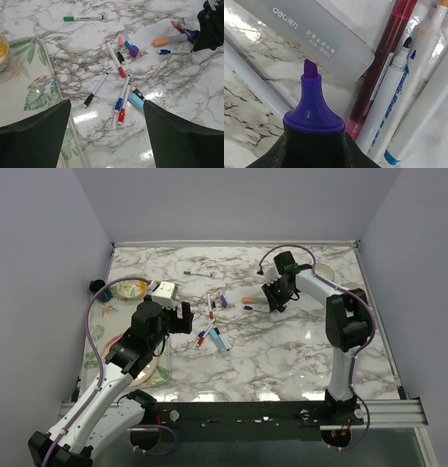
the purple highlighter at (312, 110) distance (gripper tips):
50 mm
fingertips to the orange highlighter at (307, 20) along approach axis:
28 mm
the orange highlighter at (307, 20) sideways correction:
4 mm left
